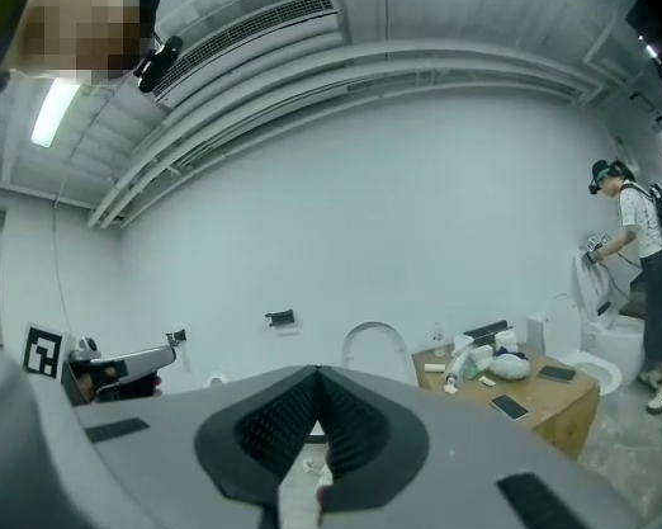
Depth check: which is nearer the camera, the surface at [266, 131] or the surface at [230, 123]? surface at [230, 123]
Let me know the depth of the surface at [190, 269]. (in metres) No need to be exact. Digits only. 1.5
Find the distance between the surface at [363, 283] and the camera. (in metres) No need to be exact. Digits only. 1.2
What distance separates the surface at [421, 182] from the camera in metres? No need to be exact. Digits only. 1.2
